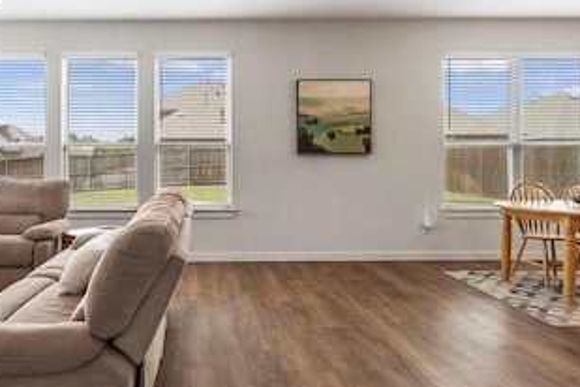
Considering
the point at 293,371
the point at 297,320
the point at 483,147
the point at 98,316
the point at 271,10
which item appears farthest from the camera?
the point at 483,147

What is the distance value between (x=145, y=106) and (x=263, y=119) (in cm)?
134

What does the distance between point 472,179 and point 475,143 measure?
40cm

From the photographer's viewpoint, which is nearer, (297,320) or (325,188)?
(297,320)

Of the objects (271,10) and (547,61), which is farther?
(547,61)

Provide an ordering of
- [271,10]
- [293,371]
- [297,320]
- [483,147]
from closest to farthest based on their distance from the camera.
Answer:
[293,371]
[297,320]
[271,10]
[483,147]

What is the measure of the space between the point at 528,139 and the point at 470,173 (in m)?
0.76

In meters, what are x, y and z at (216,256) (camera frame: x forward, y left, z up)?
(5.98, 0.84, -0.69)

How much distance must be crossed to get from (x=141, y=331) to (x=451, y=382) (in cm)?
178

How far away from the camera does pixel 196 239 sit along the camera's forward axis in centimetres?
599

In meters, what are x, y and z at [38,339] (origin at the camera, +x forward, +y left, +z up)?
(1.73, 0.85, -0.49)

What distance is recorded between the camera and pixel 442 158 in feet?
20.9

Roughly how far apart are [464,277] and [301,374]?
3.03m

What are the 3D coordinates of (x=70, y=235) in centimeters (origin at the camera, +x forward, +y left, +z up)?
(453, 195, -38)

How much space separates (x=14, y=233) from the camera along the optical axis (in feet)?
15.4

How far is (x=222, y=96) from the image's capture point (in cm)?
596

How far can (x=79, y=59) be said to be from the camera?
5639mm

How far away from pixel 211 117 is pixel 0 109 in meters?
2.39

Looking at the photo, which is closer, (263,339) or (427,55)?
(263,339)

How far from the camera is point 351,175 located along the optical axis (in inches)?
244

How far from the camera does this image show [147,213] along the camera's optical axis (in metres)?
2.22

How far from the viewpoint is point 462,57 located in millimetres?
6343

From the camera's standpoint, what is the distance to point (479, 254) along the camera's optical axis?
6510 millimetres
